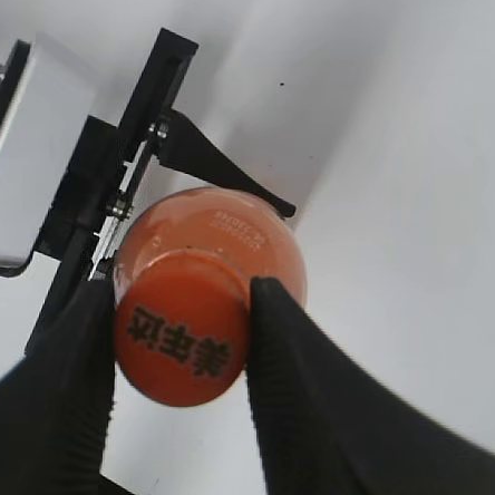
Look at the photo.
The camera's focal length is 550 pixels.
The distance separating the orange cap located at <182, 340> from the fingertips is 1.1 cm.
